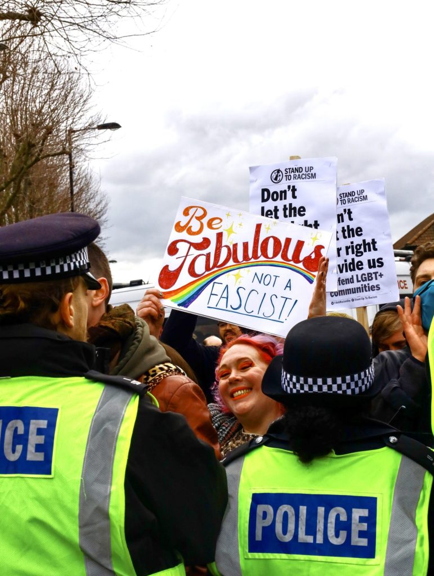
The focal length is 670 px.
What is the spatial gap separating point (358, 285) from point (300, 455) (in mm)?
2648

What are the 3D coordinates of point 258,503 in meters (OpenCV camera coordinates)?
(0.12, 0.62, 1.93)

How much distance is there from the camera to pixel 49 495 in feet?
5.52

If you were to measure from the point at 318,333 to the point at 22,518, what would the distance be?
0.98 meters

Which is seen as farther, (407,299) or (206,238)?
(206,238)

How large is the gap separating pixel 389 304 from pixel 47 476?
13.8 ft

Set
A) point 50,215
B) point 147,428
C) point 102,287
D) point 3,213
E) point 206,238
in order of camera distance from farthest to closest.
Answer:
1. point 3,213
2. point 206,238
3. point 102,287
4. point 50,215
5. point 147,428

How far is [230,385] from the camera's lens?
308 centimetres

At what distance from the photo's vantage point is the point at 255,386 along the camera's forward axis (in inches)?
120

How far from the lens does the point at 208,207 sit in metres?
3.95

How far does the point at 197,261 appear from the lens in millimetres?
3850

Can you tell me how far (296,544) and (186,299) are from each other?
78.5 inches

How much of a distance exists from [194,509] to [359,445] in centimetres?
52

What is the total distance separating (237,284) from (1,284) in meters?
1.98

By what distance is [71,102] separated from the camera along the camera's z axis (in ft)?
49.7

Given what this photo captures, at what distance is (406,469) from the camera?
6.07 feet

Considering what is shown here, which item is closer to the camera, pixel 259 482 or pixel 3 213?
pixel 259 482

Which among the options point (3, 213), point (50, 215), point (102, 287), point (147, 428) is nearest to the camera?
point (147, 428)

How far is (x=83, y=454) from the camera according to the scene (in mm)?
1696

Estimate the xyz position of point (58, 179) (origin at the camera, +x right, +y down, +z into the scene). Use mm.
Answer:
(-5244, -3580, 22156)

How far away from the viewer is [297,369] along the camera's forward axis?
2014 mm

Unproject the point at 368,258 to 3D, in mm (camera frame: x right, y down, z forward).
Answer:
(1017, -198, 4488)

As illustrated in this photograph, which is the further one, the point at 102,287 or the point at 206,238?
the point at 206,238
